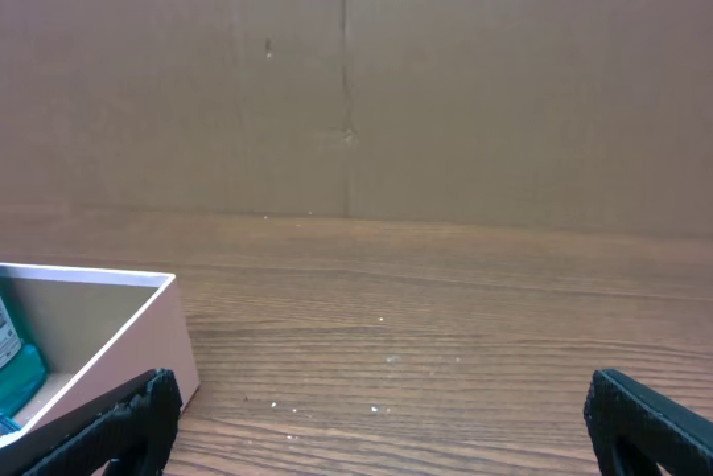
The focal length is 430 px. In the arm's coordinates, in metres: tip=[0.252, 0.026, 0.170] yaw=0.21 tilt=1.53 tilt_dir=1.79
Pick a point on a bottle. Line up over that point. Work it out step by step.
Bottle: at (0, 358)
Where the gripper would land: below the picture
Error right in the picture ≈ -0.261 m
Error up in the picture ≈ 0.153 m
Picture right, in the arm's axes = (cos(yaw), sin(yaw)) = (cos(0.21), sin(0.21)) = (0.978, 0.208)
Picture up, in the arm's axes = (-sin(yaw), cos(yaw)) = (-0.208, 0.978)
Move = error right × picture right + error up × picture up = -0.261 × (0.978, 0.208) + 0.153 × (-0.208, 0.978) = (-0.287, 0.095) m
New position = tip + move = (0.252, 0.026) + (-0.287, 0.095) = (-0.035, 0.121) m
Distance to move = √((-0.287)² + 0.095²) = 0.302 m
Already lined up (within 0.02 m)? 0.302 ≥ 0.02, so no
